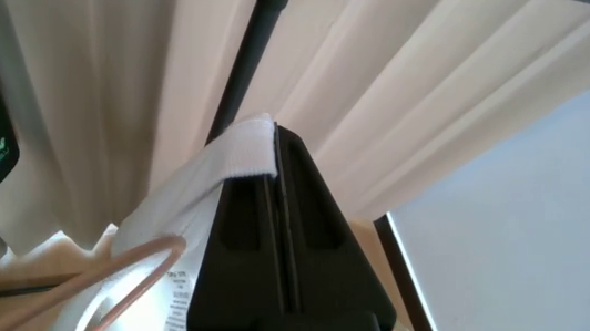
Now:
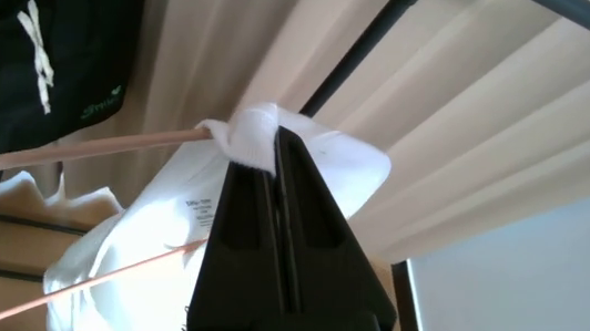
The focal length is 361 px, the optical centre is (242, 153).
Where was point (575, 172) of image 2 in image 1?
[524, 97]
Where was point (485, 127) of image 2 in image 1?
[427, 80]
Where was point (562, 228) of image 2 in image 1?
[524, 153]
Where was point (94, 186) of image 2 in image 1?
[45, 233]
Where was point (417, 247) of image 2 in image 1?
[394, 200]
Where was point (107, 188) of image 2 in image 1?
[60, 231]
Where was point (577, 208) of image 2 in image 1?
[533, 130]
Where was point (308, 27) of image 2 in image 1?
[204, 26]
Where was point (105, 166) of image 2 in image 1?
[47, 215]
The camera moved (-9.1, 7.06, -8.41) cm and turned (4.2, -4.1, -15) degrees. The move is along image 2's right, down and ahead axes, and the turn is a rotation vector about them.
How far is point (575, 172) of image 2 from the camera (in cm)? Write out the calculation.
Match in image 1: (524, 97)
Lens distortion: small
With the camera's turn undone = (524, 97) rotated by (-4.2, 4.1, 15) degrees = (569, 204)
Shift in y = 204 - 172 = 32 px
Pixels from centre = 204 - 153 = 51 px
Depth = (focal length × move down - pixels from centre × move ahead) / shift = (361 × 7.06 - 51 × (-8.41)) / 32 = (2548.66 - (-428.91)) / 32 = 2977.57 / 32 = 93.0 cm
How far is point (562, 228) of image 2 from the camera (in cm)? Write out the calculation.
Match in image 1: (524, 153)
Lens distortion: small
With the camera's turn undone = (524, 153) rotated by (-4.2, 4.1, 15) degrees = (557, 262)
Shift in y = 262 - 228 = 34 px
Pixels from centre = 262 - 153 = 109 px
Depth = (focal length × move down - pixels from centre × move ahead) / shift = (361 × 7.06 - 109 × (-8.41)) / 34 = (2548.66 - (-916.69)) / 34 = 3465.35 / 34 = 101.9 cm
